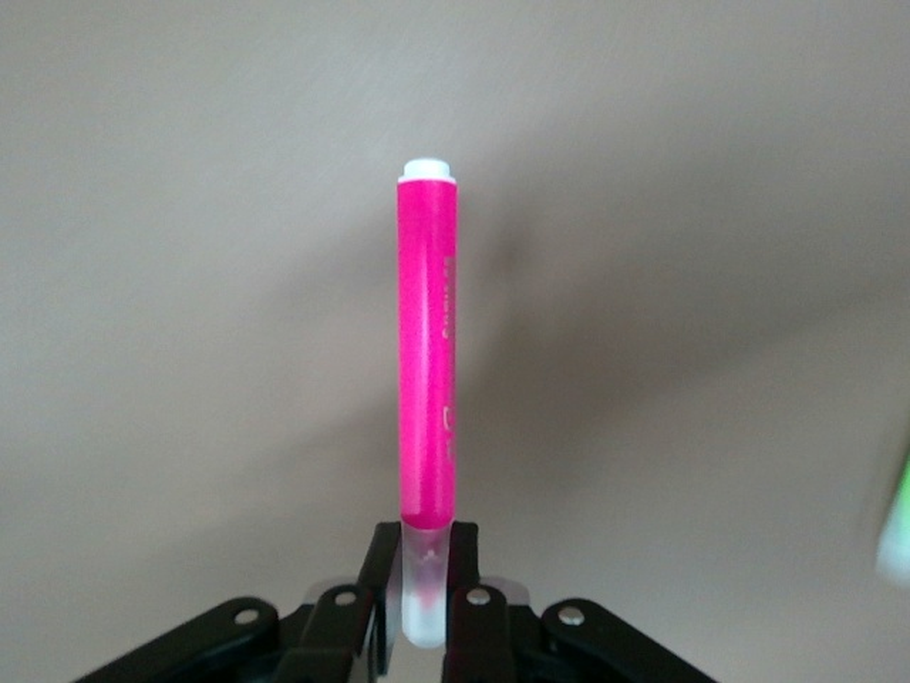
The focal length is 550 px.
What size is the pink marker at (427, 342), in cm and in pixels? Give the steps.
True size ≈ 13.0 cm
Edges: (427, 160), (427, 646)
Size in pixels = 646 − 160 = 486 px
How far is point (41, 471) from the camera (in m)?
0.262
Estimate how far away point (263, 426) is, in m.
0.256
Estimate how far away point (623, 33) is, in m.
0.206
